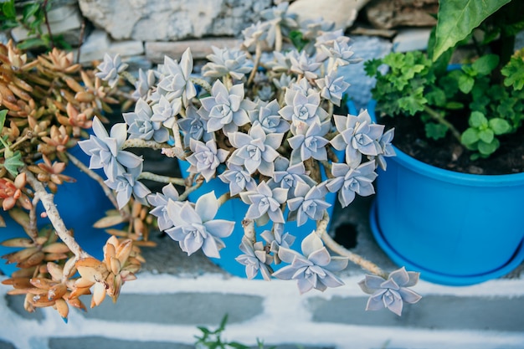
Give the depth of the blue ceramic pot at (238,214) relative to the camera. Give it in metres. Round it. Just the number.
0.85
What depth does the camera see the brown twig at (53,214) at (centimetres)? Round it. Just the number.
78
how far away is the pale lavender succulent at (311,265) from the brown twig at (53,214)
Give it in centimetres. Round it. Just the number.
29
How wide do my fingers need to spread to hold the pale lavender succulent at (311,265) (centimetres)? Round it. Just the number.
6
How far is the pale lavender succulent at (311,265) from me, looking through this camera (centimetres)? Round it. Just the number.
71
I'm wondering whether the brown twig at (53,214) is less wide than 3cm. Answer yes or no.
Yes
